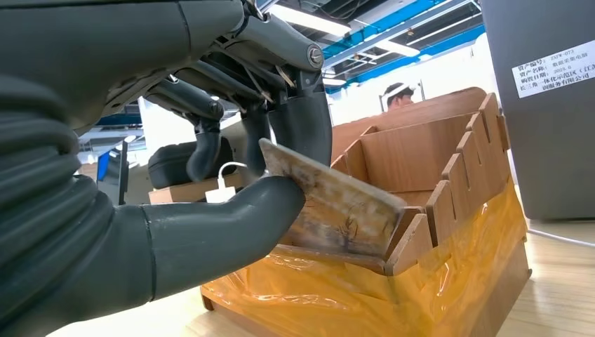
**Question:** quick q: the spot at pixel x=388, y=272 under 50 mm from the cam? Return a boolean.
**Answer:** false

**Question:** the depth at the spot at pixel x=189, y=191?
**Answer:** 77.6 cm

